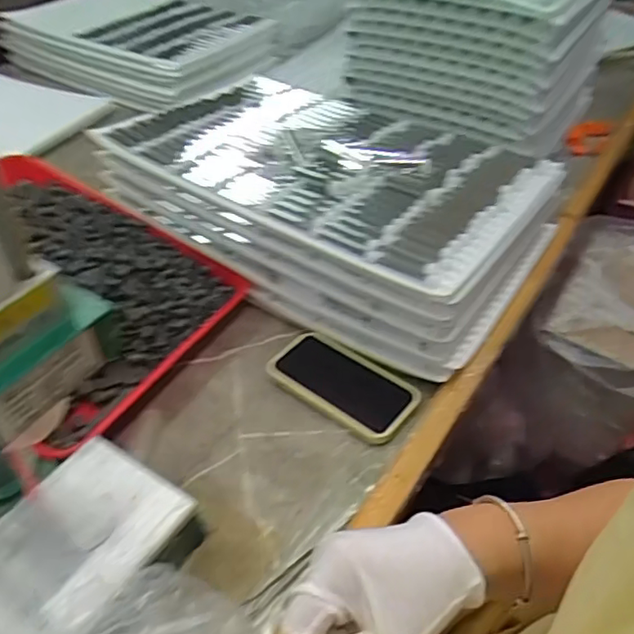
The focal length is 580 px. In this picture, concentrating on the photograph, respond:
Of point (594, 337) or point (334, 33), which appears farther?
point (334, 33)

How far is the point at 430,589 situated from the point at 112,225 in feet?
1.869

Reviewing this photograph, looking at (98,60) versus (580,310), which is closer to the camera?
(580,310)

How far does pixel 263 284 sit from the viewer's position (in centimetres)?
67.8

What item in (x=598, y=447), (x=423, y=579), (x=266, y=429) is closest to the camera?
(x=423, y=579)

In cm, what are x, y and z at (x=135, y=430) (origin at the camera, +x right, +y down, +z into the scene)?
(-17.6, 11.0, 55.8)

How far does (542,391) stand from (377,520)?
2.091ft

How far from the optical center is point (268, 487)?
52.4 cm

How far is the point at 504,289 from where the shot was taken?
685 mm

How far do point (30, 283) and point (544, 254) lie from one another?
2.096ft

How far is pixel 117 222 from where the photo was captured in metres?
0.714

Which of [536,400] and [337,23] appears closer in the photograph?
[536,400]

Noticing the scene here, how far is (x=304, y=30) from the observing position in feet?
4.631

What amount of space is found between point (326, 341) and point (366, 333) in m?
0.059

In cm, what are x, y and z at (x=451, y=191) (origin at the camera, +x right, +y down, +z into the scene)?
(15.3, -14.3, 65.6)

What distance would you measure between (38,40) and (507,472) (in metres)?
1.303

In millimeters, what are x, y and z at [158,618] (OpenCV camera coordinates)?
(-107, 203, 389)

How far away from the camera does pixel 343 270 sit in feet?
1.911

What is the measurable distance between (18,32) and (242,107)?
724 mm

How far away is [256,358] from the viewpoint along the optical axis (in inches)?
25.37

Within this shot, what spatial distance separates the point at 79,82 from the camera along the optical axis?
3.866 ft

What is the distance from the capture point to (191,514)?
0.452 m

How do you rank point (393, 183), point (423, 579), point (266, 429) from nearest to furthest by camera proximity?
point (423, 579)
point (266, 429)
point (393, 183)
